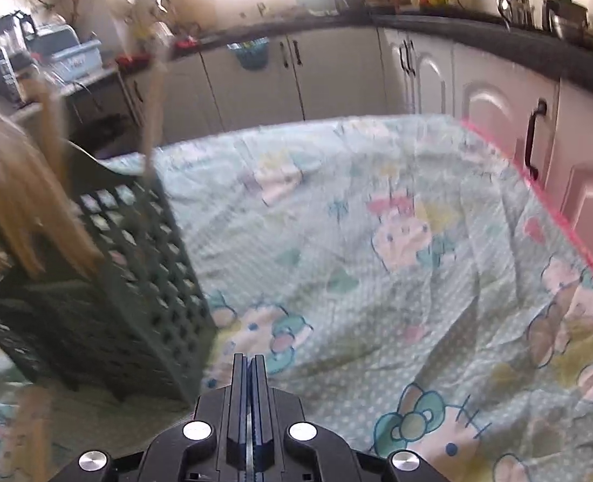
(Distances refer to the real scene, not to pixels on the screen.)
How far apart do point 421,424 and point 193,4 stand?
7.227 ft

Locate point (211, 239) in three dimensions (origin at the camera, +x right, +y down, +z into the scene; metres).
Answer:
(-0.081, -0.002, 0.308)

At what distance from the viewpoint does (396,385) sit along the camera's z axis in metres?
0.170

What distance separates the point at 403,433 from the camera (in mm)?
147

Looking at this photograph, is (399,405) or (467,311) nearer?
(399,405)

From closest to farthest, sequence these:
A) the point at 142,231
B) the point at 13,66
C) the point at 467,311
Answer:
the point at 142,231 < the point at 467,311 < the point at 13,66

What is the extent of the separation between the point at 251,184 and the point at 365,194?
131 mm

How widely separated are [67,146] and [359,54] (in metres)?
1.504

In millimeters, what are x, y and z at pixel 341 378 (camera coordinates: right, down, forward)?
(28, 79, 181)

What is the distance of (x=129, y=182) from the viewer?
166 millimetres

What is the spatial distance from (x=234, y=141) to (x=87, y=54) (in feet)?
4.345

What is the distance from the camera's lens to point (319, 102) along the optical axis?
1.508 m

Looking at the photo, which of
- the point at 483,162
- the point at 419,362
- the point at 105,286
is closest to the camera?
the point at 105,286

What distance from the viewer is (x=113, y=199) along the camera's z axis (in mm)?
174

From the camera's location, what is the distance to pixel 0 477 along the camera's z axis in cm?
12.0

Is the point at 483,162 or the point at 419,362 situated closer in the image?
the point at 419,362

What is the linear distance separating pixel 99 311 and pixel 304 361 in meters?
0.122

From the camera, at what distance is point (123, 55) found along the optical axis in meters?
1.524

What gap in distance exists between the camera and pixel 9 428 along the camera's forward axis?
0.509 ft

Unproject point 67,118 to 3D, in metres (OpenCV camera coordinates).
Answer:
(-1.217, -0.731, 1.418)

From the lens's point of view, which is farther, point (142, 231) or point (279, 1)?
point (279, 1)

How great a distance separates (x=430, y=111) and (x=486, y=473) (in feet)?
3.267

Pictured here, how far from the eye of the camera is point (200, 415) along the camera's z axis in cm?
8.0
